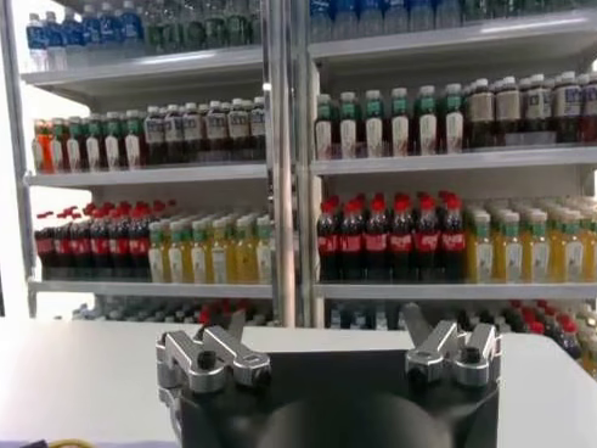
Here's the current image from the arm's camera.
Input: Is the spot at pixel 26,94 nearer the camera than the spot at pixel 446,108 is?
a. No
b. Yes
Output: a. No
Input: Could you estimate how far the spot at pixel 86,419 is from the camera?
a. 20.4 cm
b. 203.4 cm
c. 94.6 cm
d. 43.9 cm
Output: d. 43.9 cm
Input: The spot at pixel 236,101 is how far from the camera?
a. 464.6 cm
b. 300.1 cm
c. 193.8 cm
d. 125.1 cm
Output: d. 125.1 cm
Input: Compare the depth of the spot at pixel 207,57 and the spot at pixel 580,21; which is closer to the camera?
a. the spot at pixel 207,57
b. the spot at pixel 580,21
Output: b. the spot at pixel 580,21
Input: What's the camera's distance to the spot at pixel 365,222?
a. 117.8 cm
b. 257.1 cm
Output: a. 117.8 cm
